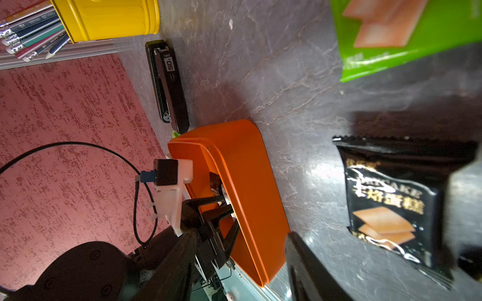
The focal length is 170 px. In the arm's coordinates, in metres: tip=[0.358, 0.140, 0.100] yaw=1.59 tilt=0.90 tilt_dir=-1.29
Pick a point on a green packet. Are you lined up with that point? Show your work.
Green packet: at (435, 28)
Where the gripper would land if it went straight down: (323, 168)
Error right in the image: about 0.021 m
Error up in the image: about 0.093 m
Image right, in the arm's axes = (cos(yaw), sin(yaw)) = (cos(1.59), sin(1.59)) = (-0.019, 1.000)
Image up, in the arm's axes = (-sin(yaw), cos(yaw)) = (-1.000, -0.019)
Move = error right * image right + error up * image up = 0.021 * (-0.019, 1.000) + 0.093 * (-1.000, -0.019) = (-0.093, 0.019) m
Goal = tip + move = (0.358, 0.140) + (-0.093, 0.019) = (0.265, 0.159) m
Distance to move = sqrt((-0.093)^2 + 0.019^2) = 0.095 m
Lined up (within 0.02 m)? 0.095 >= 0.02, so no
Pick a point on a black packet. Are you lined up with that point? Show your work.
Black packet: at (397, 171)
Where the gripper would land if it went straight down: (323, 168)
Error right in the image: about 0.037 m
Error up in the image: about 0.035 m
Image right, in the arm's axes = (cos(yaw), sin(yaw)) = (cos(1.59), sin(1.59)) = (-0.019, 1.000)
Image up, in the arm's axes = (-sin(yaw), cos(yaw)) = (-1.000, -0.019)
Move = error right * image right + error up * image up = 0.037 * (-0.019, 1.000) + 0.035 * (-1.000, -0.019) = (-0.036, 0.036) m
Goal = tip + move = (0.358, 0.140) + (-0.036, 0.036) = (0.322, 0.176) m
Distance to move = sqrt((-0.036)^2 + 0.036^2) = 0.051 m
Lined up (within 0.02 m)? 0.051 >= 0.02, so no
